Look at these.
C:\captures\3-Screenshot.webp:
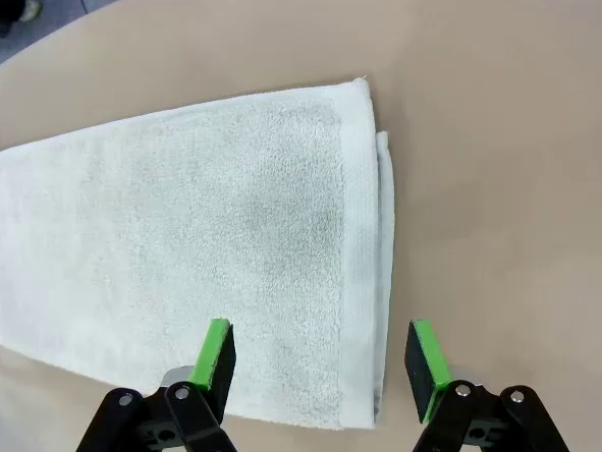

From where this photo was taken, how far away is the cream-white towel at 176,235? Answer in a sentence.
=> The cream-white towel at 176,235 is at a depth of 20.8cm.
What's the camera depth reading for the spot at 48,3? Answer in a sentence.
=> The depth of the spot at 48,3 is 119.2cm.
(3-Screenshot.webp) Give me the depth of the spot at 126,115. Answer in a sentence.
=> Seen from the camera, the spot at 126,115 lies at a depth of 20.2cm.
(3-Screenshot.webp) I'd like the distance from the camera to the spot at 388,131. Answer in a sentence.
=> The z-distance from the camera to the spot at 388,131 is 17.1cm.
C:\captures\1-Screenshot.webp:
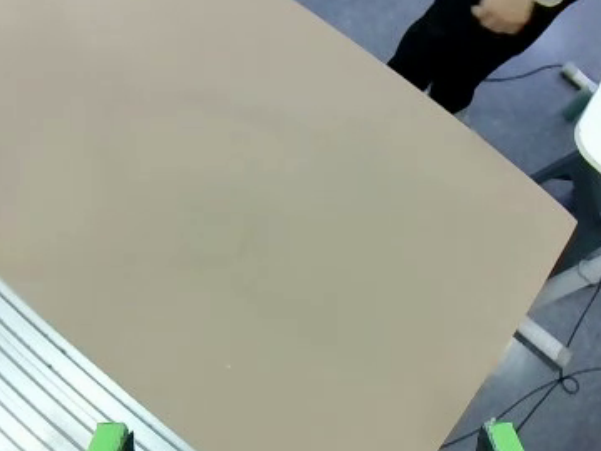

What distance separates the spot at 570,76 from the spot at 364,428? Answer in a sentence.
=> Measured point to point, the spot at 570,76 and the spot at 364,428 are 185.7cm apart.
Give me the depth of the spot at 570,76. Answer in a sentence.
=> The spot at 570,76 appears at a camera distance of 209.0cm.
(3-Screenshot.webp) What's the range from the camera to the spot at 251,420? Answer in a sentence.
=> Relative to the camera, the spot at 251,420 sits at a depth of 22.9cm.
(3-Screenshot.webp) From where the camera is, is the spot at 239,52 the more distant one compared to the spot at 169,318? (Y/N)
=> N
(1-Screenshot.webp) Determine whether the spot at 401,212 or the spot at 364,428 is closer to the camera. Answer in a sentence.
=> Between the spot at 401,212 and the spot at 364,428, the lens is nearest to the spot at 364,428.
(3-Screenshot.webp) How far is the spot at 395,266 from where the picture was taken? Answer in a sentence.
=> Relative to the camera, the spot at 395,266 sits at a depth of 18.3cm.
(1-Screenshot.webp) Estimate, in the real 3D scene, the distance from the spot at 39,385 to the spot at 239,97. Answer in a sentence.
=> The actual distance between the spot at 39,385 and the spot at 239,97 is close to 50.3cm.
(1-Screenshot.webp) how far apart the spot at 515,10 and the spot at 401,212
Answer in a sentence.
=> In the real scene, the spot at 515,10 and the spot at 401,212 are separated by 47.8cm, point to point.
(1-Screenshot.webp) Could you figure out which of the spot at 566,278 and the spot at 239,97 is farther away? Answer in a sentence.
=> Between the spot at 566,278 and the spot at 239,97, the more distant from the lens is the spot at 566,278.
